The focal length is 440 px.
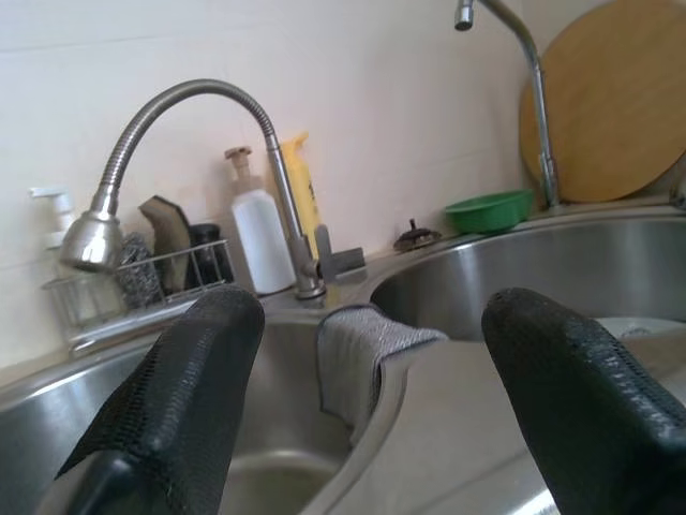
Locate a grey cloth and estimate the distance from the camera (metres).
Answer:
[370,358], 0.313 metres

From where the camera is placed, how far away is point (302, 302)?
49.9 cm

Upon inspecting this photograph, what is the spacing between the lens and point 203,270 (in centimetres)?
51.0

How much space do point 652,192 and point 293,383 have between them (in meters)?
0.533

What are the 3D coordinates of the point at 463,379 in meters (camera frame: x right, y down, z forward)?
(0.066, 0.070, 0.244)

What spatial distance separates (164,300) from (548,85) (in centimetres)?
67.5

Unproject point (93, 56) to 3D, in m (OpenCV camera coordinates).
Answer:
(-0.294, -0.232, 0.506)

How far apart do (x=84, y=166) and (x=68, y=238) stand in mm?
250

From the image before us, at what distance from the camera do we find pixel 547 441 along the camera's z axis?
0.078 meters

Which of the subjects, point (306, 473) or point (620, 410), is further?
point (306, 473)

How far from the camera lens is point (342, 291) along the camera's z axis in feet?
1.674

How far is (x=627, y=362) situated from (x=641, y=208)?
578 millimetres

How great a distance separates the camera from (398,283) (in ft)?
1.780

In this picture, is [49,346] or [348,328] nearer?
[348,328]

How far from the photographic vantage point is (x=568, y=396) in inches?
2.74

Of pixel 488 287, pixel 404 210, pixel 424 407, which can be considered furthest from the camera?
pixel 404 210

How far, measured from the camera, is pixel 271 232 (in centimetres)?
53.5

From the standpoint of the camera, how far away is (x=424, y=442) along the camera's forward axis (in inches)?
7.63
